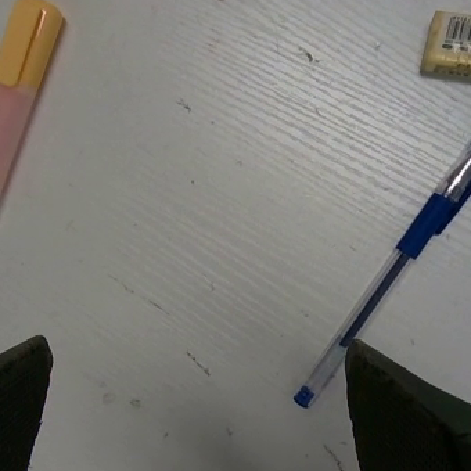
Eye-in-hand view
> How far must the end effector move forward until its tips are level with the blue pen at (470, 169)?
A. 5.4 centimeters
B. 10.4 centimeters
B. 10.4 centimeters
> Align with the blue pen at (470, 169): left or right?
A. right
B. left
A. right
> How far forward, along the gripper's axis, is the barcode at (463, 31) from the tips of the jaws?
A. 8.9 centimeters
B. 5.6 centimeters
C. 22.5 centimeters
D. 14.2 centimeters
D. 14.2 centimeters
